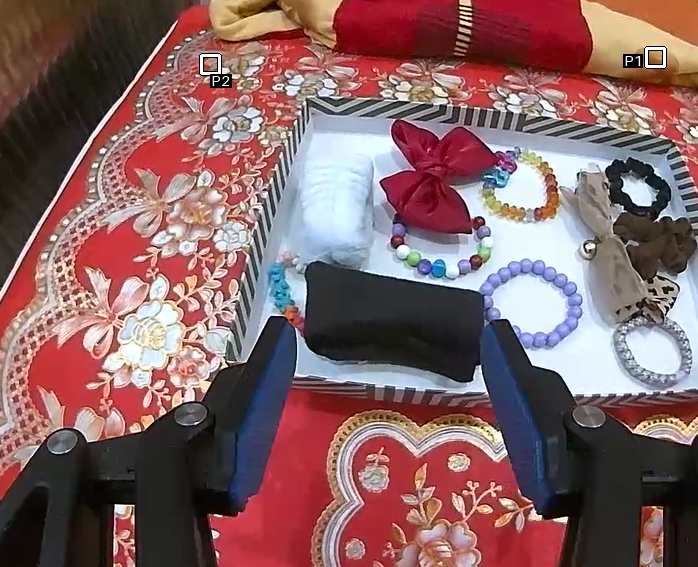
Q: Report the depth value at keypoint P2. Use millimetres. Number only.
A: 444
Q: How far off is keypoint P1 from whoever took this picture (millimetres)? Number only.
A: 363
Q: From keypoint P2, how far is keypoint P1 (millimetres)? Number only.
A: 502
